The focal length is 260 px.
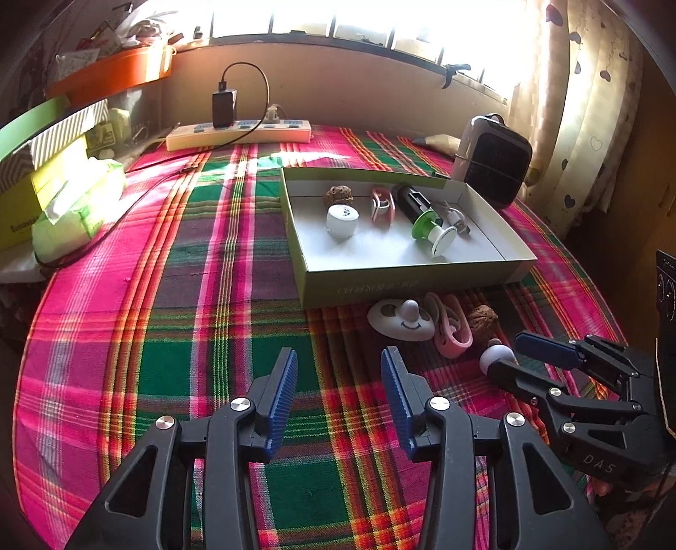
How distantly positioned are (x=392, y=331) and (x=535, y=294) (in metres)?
0.209

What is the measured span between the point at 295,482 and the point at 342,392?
0.058 m

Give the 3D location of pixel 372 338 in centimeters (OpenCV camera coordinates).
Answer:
(2.3, 3.3, 16.7)

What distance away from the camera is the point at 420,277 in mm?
173

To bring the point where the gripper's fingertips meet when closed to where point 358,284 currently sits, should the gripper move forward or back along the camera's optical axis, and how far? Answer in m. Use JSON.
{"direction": "forward", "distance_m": 0.031}

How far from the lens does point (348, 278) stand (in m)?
0.155

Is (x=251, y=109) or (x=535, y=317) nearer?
(x=535, y=317)

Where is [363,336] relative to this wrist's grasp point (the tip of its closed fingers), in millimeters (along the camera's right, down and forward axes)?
(17, -3, 37)

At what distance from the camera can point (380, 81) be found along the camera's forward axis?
1.546 ft

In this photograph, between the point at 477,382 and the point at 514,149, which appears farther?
the point at 514,149

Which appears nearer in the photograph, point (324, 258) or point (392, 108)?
point (324, 258)

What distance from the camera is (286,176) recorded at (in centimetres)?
23.9

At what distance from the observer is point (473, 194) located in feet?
0.952

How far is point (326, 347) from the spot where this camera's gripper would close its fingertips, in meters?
0.028

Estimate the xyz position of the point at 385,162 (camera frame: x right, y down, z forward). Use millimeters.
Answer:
(79, -206, 388)

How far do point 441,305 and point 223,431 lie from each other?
0.155 meters

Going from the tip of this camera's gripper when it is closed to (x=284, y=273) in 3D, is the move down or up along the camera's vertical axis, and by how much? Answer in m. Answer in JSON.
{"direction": "up", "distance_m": 0.045}

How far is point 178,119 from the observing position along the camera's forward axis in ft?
1.423

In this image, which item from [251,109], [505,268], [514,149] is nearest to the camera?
[505,268]

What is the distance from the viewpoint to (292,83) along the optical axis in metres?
0.453

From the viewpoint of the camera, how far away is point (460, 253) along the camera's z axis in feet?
0.811

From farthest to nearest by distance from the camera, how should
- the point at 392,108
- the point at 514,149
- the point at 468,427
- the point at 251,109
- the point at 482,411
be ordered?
the point at 392,108, the point at 251,109, the point at 514,149, the point at 482,411, the point at 468,427

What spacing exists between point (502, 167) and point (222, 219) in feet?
1.226

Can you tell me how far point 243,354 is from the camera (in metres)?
0.145

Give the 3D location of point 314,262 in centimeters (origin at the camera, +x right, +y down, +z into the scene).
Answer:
(-1.8, -1.9, 20.1)

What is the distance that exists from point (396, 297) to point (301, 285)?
6.9cm

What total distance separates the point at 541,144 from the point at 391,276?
0.561 meters
